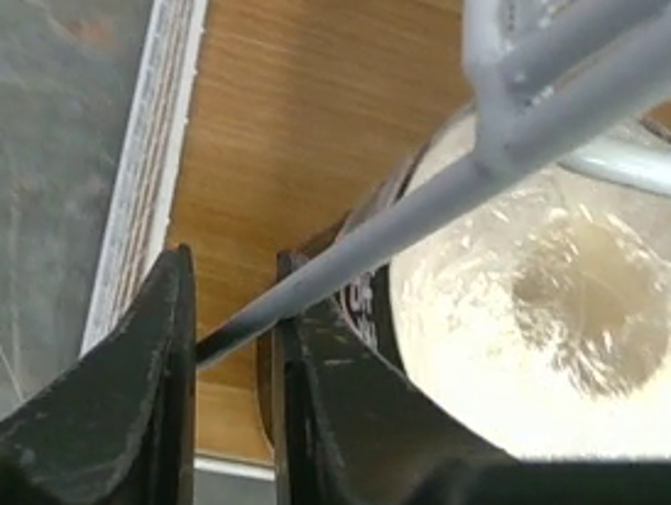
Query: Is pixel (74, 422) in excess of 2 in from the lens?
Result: yes
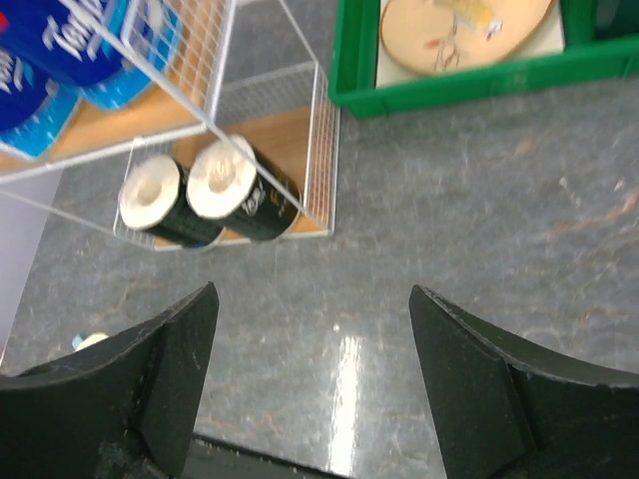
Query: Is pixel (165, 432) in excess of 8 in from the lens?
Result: no
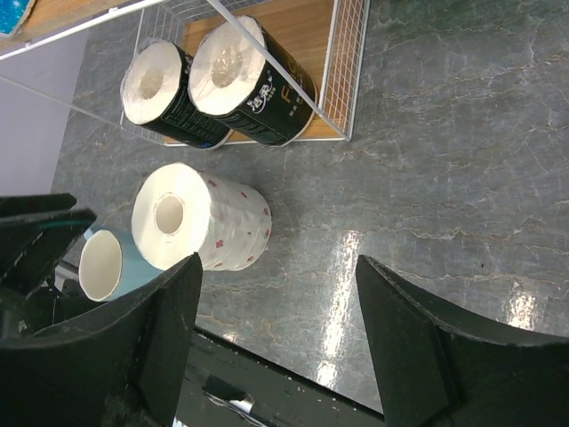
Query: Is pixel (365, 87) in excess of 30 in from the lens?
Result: no
